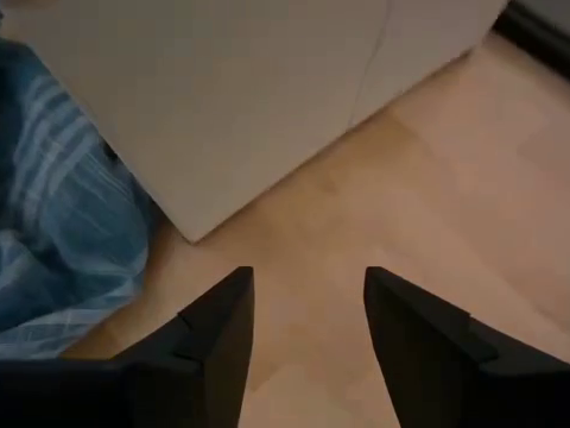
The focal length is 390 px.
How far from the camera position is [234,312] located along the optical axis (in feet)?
0.249

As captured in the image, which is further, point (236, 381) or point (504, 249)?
point (504, 249)

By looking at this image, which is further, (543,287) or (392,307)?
(543,287)

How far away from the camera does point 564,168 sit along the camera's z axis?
0.946 ft

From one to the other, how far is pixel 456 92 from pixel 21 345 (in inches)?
13.28

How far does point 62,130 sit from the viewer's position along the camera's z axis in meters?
0.238

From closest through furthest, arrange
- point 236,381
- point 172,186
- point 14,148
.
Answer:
point 236,381, point 172,186, point 14,148

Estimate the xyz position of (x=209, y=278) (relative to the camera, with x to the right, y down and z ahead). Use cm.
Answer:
(-5.1, 4.3, 25.7)

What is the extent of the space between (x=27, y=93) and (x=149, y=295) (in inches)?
6.26

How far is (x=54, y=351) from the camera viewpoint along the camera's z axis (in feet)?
0.684

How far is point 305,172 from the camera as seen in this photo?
0.286 m

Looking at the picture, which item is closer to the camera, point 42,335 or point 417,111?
point 42,335

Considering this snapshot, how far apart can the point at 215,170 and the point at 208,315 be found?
135mm

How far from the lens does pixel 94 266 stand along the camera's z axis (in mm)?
222

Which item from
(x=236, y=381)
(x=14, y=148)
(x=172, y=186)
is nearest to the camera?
(x=236, y=381)

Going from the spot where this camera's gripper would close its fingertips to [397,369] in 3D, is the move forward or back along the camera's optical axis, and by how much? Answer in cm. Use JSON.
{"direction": "back", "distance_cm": 2.4}

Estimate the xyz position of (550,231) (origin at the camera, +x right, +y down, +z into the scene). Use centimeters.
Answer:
(18.4, 1.2, 27.1)

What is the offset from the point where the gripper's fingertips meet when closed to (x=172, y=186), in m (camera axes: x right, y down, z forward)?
(-0.062, -0.033, 0.078)

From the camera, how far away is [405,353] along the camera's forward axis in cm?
8.1

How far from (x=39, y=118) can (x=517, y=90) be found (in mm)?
353

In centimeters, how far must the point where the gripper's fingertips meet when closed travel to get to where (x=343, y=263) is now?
15.7

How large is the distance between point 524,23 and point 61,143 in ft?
1.187

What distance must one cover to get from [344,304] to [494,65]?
0.768 feet

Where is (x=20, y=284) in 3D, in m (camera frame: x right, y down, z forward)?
(-0.143, 0.038, 0.203)

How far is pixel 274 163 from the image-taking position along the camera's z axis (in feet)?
0.780

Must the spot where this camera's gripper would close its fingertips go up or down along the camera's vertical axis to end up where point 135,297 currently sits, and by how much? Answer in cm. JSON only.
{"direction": "down", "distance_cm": 3.2}

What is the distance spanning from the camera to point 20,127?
0.251m
